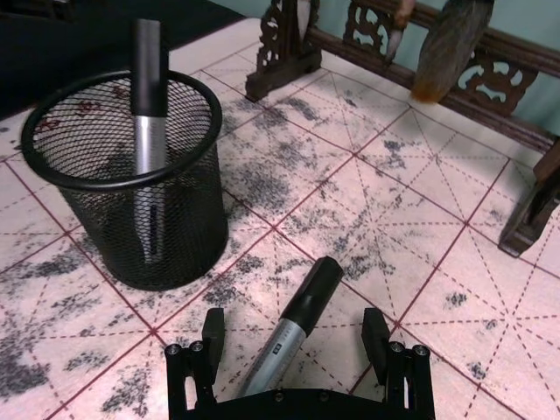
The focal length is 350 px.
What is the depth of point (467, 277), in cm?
22.1
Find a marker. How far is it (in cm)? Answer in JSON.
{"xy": [300, 317], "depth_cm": 18.5}
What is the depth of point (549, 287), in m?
0.218
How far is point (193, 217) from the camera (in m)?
0.178
